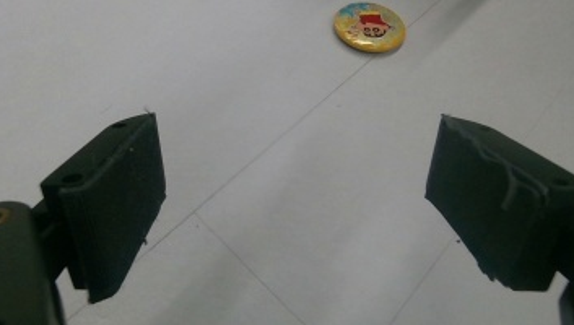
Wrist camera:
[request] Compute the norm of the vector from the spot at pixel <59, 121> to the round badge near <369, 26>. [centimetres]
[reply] roughly 18.3 centimetres
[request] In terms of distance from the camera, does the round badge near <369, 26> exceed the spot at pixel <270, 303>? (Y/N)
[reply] Y
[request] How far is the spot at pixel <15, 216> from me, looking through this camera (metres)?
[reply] roughly 0.064 metres
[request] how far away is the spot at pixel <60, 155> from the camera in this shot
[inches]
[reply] roughly 6.6 inches
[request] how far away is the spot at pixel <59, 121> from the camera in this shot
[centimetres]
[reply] roughly 17.8 centimetres
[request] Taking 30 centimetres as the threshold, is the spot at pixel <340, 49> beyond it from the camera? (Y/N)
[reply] N
